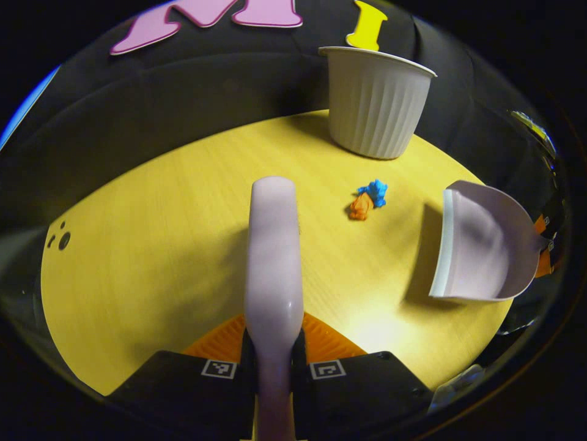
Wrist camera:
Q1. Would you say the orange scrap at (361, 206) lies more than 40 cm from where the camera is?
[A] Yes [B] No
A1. [B] No

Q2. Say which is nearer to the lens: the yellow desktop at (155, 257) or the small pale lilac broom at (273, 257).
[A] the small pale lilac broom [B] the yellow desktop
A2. [A] the small pale lilac broom

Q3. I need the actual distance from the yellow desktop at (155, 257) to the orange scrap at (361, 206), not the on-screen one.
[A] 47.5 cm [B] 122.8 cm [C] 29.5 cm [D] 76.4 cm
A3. [C] 29.5 cm

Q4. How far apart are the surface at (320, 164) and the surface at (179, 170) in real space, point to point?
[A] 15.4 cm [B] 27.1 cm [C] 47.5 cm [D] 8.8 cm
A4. [B] 27.1 cm

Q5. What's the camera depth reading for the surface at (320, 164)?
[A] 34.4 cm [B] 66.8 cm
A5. [A] 34.4 cm

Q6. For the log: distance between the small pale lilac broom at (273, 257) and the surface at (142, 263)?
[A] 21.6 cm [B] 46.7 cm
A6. [A] 21.6 cm

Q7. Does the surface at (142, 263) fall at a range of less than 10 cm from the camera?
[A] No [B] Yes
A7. [A] No

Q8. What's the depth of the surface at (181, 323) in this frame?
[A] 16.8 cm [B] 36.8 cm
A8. [A] 16.8 cm

